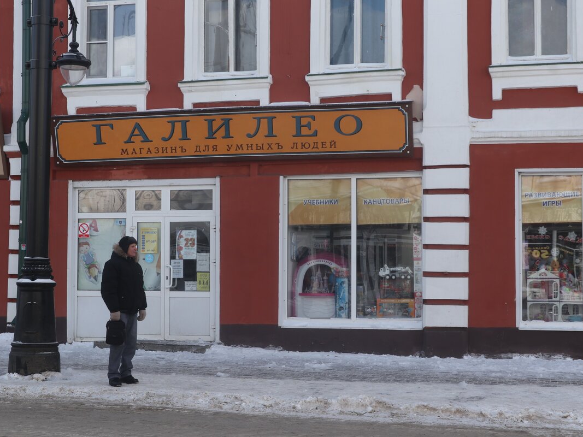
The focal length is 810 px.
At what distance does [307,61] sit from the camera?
12.6 metres

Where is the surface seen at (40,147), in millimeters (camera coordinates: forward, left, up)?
(10020, 3109, 882)

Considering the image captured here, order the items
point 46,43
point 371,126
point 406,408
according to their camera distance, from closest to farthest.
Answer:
point 406,408, point 46,43, point 371,126

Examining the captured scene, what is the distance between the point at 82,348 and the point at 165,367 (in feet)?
7.63

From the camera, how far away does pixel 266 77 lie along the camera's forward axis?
41.4 feet

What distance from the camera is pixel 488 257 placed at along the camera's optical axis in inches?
467

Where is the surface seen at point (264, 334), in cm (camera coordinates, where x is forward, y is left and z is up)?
(1257, 42, -179)

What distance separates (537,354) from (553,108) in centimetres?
355

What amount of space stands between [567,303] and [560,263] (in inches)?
23.7

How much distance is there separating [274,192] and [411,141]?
7.44 ft

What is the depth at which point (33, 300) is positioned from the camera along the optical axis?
32.1 ft

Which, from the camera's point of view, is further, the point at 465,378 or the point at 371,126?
the point at 371,126

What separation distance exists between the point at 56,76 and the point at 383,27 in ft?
17.9

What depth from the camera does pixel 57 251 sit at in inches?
529

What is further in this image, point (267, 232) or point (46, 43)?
point (267, 232)

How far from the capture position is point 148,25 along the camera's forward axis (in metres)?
13.2

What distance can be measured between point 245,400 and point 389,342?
417 cm

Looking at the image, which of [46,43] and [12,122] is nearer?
[46,43]

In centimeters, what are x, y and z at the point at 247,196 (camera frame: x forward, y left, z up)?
(1272, 69, 35)

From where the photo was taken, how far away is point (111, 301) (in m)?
9.21

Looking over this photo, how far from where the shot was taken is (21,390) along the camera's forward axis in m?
9.09

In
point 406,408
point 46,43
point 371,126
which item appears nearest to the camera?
point 406,408

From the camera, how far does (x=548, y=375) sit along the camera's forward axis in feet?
34.1
